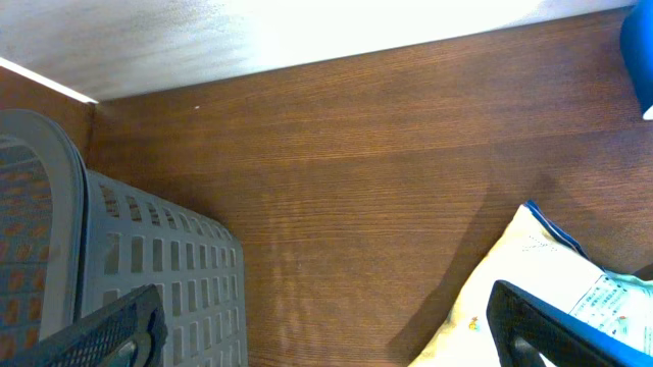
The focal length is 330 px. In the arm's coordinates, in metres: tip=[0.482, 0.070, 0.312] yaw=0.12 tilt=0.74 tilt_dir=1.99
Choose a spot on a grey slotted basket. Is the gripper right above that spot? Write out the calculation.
Grey slotted basket: at (157, 245)
Where the gripper would land: (395, 275)
Offset right in the image ≈ -0.188 m
Offset up in the image ≈ 0.027 m
Image right, in the arm's axes = (cos(yaw), sin(yaw)) = (cos(0.12), sin(0.12)) = (0.993, 0.120)
Image up, in the arm's axes = (-sin(yaw), cos(yaw)) = (-0.120, 0.993)
Move = offset right * image right + offset up * image up = -0.188 * (0.993, 0.120) + 0.027 * (-0.120, 0.993) = (-0.190, 0.004) m
Target = tip + move = (0.482, 0.070) + (-0.190, 0.004) = (0.292, 0.074) m
Distance to move = sqrt((-0.190)^2 + 0.004^2) = 0.190 m
Lined up (within 0.02 m)? 0.190 >= 0.02, so no
